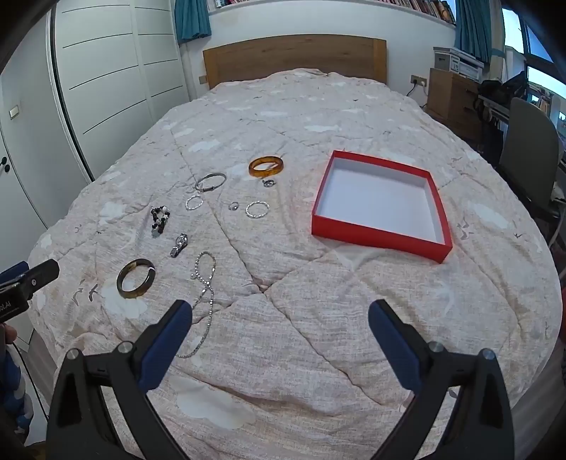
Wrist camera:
Find the distance between the empty red box at column 382, row 233 and the camera. I need it in inches. Format: JSON

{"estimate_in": 9.9}

Ranking the spot at column 259, row 308 and the watch at column 178, row 244 by distance from the camera, which comes out farther? Format: JSON

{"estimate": "watch at column 178, row 244"}

I need to know: is the spot at column 148, row 173 over 8.1 in from the camera? Format: JSON

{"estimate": true}

In terms of distance to the camera, which is greater: the spot at column 180, row 385 or the spot at column 337, row 157? Format: JSON

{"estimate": "spot at column 337, row 157"}

Depth of the spot at column 398, row 331 from the viewer in inches? Format: JSON

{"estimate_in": 2.9}

I want to know how far the spot at column 196, row 78 is from the camera. I need it in inches. Format: JSON

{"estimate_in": 61.6}

